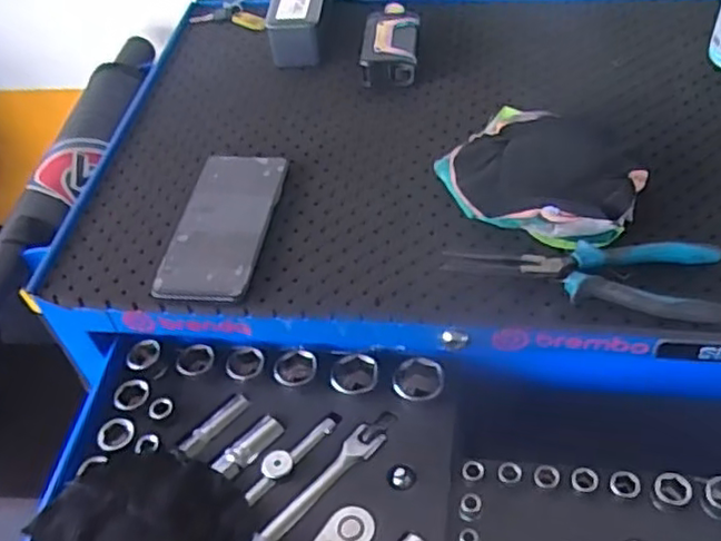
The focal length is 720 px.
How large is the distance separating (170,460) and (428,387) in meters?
0.206

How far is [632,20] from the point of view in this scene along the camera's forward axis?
0.747 meters

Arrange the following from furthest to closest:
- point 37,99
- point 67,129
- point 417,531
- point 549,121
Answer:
1. point 37,99
2. point 67,129
3. point 549,121
4. point 417,531

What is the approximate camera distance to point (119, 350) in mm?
608

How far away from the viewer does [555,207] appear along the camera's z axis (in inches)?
21.40

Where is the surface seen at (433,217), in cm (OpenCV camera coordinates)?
(5.9, -4.2, 58.8)

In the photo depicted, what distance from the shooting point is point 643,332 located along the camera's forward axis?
1.649 ft

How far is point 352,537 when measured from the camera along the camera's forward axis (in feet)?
1.611

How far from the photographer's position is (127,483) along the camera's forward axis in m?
0.522

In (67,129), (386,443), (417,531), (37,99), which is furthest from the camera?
(37,99)

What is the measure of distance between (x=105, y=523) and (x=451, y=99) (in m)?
0.466

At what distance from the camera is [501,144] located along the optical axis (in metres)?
0.593

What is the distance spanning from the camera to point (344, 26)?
77.7 cm

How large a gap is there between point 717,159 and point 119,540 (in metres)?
0.550

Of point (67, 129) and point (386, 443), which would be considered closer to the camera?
point (386, 443)

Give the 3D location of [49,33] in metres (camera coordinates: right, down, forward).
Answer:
(-0.400, -0.301, 0.974)

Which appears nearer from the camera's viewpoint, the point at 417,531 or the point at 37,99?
the point at 417,531

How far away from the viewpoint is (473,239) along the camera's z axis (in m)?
0.566

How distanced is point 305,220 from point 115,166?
20.0cm

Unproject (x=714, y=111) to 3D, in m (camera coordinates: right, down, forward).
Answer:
(0.312, -0.138, 0.645)

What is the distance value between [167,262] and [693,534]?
1.418ft

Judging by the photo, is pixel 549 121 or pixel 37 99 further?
pixel 37 99

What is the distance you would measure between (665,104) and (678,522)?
0.374 meters
